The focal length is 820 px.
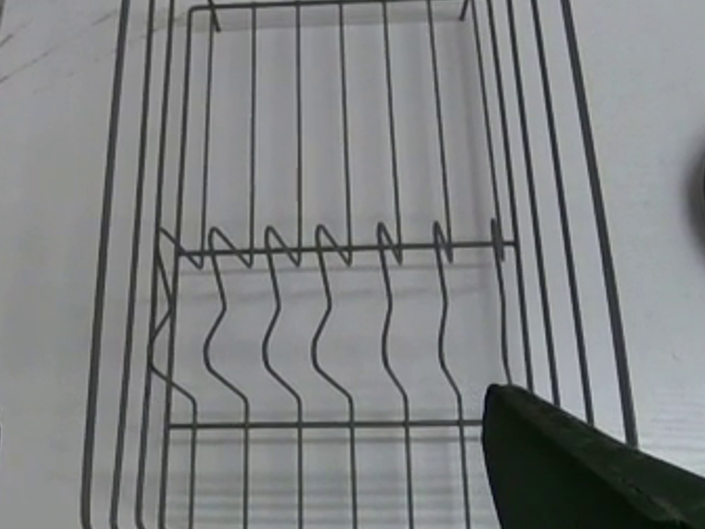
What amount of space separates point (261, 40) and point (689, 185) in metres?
0.302

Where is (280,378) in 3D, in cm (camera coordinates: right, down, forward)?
(-4.4, 6.9, 48.8)

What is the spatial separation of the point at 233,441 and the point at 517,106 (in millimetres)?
294

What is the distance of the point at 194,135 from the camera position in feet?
1.823

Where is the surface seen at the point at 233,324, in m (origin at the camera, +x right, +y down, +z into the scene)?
(-0.074, 0.037, 0.505)

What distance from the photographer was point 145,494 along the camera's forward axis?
1.513 ft

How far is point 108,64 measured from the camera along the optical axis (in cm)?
58.4

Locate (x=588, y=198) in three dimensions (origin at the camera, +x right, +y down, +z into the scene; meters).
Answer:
(0.149, -0.041, 0.547)

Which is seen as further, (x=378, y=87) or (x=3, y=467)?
(x=378, y=87)

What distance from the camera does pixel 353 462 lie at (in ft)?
1.544

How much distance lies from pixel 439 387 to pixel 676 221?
0.188 metres

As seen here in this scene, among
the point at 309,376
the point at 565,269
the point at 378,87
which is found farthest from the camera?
the point at 378,87

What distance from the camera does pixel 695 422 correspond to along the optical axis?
1.605 feet

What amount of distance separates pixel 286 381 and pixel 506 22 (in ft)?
0.996

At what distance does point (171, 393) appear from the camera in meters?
0.486

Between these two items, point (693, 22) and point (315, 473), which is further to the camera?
point (693, 22)

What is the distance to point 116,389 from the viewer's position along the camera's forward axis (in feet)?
1.600

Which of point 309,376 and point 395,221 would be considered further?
point 395,221

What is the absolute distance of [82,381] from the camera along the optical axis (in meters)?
0.489

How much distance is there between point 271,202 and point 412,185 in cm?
9.2

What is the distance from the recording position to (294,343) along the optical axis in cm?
50.1

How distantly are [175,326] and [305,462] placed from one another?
0.117 metres

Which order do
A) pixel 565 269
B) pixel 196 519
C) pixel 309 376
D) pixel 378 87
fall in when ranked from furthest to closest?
pixel 378 87, pixel 565 269, pixel 309 376, pixel 196 519
